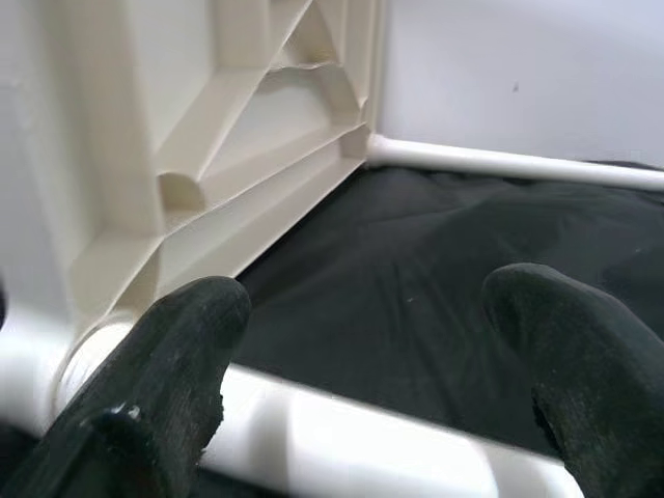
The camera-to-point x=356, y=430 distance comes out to 14.1 centimetres.
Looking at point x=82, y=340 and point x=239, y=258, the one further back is point x=239, y=258.
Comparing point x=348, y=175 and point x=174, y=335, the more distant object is point x=348, y=175.
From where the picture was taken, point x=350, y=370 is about 20.8 centimetres away.
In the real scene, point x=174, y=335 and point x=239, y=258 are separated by 25.3 centimetres, point to point.
